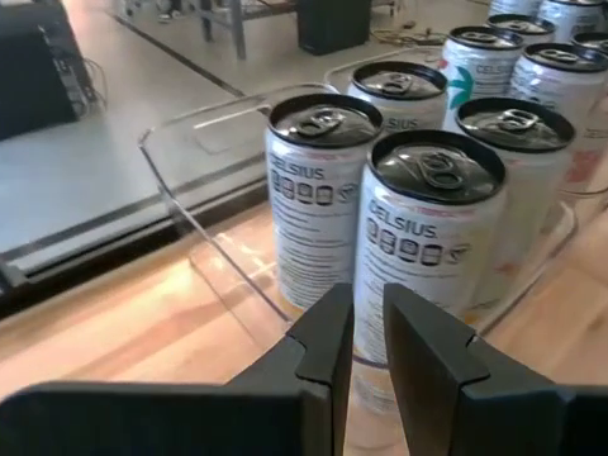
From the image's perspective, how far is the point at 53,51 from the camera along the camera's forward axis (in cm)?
240.6

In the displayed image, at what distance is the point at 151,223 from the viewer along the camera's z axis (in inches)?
14.28

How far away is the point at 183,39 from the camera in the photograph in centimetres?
375.3

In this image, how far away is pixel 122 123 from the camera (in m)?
2.539

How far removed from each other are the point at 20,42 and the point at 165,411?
9.186ft

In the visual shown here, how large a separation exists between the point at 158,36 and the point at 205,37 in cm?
42.7

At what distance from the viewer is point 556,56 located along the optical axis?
252 millimetres

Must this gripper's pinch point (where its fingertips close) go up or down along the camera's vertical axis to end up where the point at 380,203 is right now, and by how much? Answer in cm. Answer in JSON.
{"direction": "up", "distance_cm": 2.9}

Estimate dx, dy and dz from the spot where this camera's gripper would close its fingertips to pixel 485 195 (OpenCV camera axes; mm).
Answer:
(46, -32, 33)

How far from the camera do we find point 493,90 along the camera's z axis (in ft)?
0.912

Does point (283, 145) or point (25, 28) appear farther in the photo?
point (25, 28)

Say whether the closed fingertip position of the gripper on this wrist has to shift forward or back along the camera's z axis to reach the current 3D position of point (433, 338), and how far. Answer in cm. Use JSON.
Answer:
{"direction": "back", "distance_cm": 3.7}

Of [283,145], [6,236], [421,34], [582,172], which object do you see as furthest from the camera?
[421,34]

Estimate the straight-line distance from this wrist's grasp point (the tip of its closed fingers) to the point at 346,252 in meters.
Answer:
0.098

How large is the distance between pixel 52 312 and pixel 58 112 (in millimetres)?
2609

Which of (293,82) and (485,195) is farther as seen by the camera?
(293,82)

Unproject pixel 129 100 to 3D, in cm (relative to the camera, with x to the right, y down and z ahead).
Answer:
(-114.1, -83.8, 279.5)

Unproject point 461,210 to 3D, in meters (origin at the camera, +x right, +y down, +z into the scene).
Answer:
(0.055, -0.006, 0.140)

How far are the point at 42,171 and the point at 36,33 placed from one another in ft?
2.470

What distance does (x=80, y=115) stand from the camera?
260.8cm

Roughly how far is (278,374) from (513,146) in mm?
155

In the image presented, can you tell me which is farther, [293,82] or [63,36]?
[293,82]

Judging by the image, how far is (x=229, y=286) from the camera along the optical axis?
12.81 inches

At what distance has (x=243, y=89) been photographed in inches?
115.14

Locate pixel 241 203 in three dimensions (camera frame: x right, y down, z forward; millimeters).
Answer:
(-58, -23, 393)

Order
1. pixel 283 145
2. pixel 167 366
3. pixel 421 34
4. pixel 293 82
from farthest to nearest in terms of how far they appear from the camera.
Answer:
pixel 421 34, pixel 293 82, pixel 167 366, pixel 283 145

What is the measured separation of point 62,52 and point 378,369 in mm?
2905
